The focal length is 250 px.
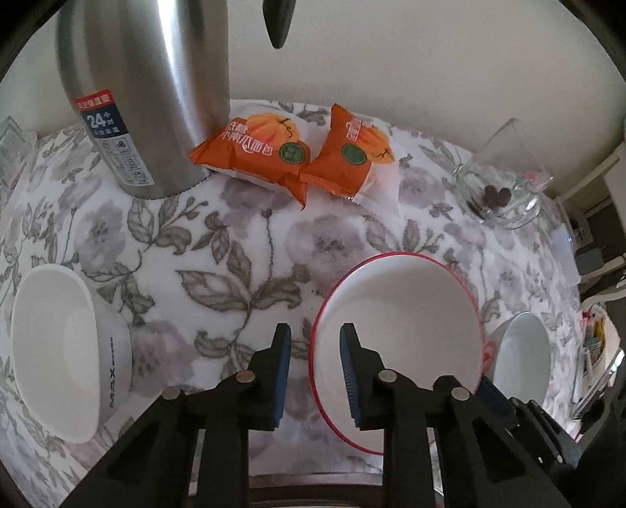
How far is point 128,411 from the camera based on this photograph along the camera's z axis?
4.46 inches

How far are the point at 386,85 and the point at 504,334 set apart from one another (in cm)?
30.3

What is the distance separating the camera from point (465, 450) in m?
0.039

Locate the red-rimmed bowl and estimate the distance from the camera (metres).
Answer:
(401, 313), 0.166 metres

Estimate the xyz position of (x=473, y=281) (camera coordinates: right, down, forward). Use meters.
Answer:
(0.160, 0.025, 0.204)

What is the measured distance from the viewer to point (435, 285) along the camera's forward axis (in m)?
0.139

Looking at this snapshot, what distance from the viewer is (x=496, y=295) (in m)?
0.205

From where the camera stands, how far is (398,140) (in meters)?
0.256

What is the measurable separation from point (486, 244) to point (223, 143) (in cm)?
27.9

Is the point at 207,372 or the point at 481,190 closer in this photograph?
the point at 207,372

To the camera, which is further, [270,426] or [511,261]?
[511,261]

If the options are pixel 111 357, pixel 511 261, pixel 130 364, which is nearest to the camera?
pixel 111 357

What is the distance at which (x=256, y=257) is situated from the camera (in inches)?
6.87

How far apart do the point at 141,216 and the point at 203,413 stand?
0.582 ft

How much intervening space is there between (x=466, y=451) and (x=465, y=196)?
0.266 meters

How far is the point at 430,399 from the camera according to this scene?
0.063 meters

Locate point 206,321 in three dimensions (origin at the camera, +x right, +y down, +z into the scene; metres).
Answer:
(-0.074, 0.046, 0.152)

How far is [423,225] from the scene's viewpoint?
8.31 inches
